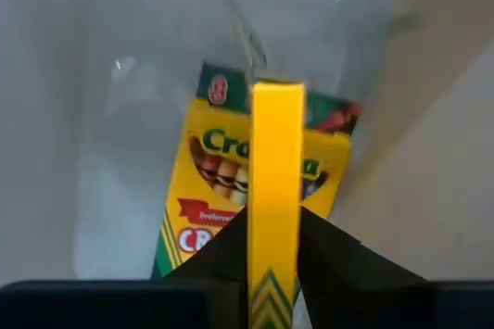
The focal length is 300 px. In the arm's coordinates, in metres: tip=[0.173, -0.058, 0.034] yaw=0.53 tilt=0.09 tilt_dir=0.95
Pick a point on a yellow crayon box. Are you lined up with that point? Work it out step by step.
Yellow crayon box: pixel (278, 196)
Where the gripper would land: (275, 217)
Error right in the picture ≈ -0.006 m
Error up in the picture ≈ 0.025 m
Picture right, in the arm's axes = (cos(yaw), sin(yaw)) = (cos(0.53), sin(0.53)) = (0.863, 0.506)
Picture up, in the arm's axes = (-sin(yaw), cos(yaw)) = (-0.506, 0.863)
Move = error right × picture right + error up × picture up = -0.006 × (0.863, 0.506) + 0.025 × (-0.506, 0.863) = (-0.018, 0.019) m
New position = tip + move = (0.173, -0.058) + (-0.018, 0.019) = (0.155, -0.039) m
Distance to move = √((-0.018)² + 0.019²) = 0.026 m
Lined up (within 0.02 m)? 0.026 ≥ 0.02, so no
